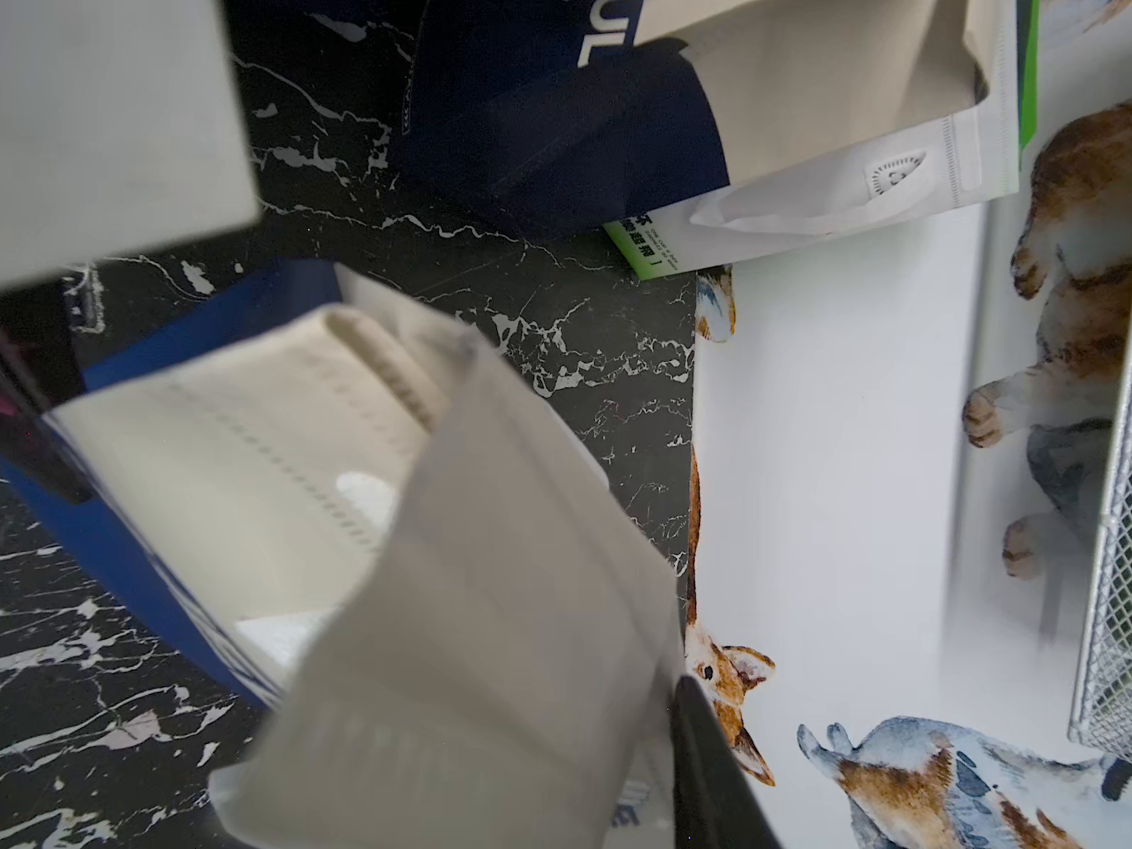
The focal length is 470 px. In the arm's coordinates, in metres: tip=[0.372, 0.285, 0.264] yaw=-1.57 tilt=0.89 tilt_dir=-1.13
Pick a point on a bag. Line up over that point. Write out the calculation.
Bag: at (586, 110)
Spot straight below the gripper: (294, 488)
Gap right in the image ~ 0.082 m
Gap up in the image ~ 0.163 m
Image right, in the arm's axes = (cos(yaw), sin(yaw)) = (cos(-1.57), sin(-1.57)) = (0.001, -1.000)
Image up, in the arm's axes = (-sin(yaw), cos(yaw)) = (1.000, 0.001)
Move = gap right * image right + gap up * image up = 0.082 * (0.001, -1.000) + 0.163 * (1.000, 0.001) = (0.163, -0.082) m
New position = tip + move = (0.372, 0.285) + (0.163, -0.082) = (0.535, 0.203) m
Length of the move = sqrt(0.163**2 + (-0.082)**2) = 0.182 m
Lined up to begin with (within 0.02 m)? 0.182 >= 0.02, so no
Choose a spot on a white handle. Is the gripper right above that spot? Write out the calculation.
White handle: at (912, 189)
Spot straight below the gripper: (294, 488)
Gap right in the image ~ 0.240 m
Gap up in the image ~ 0.153 m
Image right, in the arm's axes = (cos(yaw), sin(yaw)) = (cos(-1.57), sin(-1.57)) = (0.001, -1.000)
Image up, in the arm's axes = (-sin(yaw), cos(yaw)) = (1.000, 0.001)
Move = gap right * image right + gap up * image up = 0.240 * (0.001, -1.000) + 0.153 * (1.000, 0.001) = (0.153, -0.240) m
New position = tip + move = (0.372, 0.285) + (0.153, -0.240) = (0.525, 0.045) m
Length of the move = sqrt(0.153**2 + (-0.240)**2) = 0.285 m
Lined up (within 0.02 m)? 0.285 >= 0.02, so no
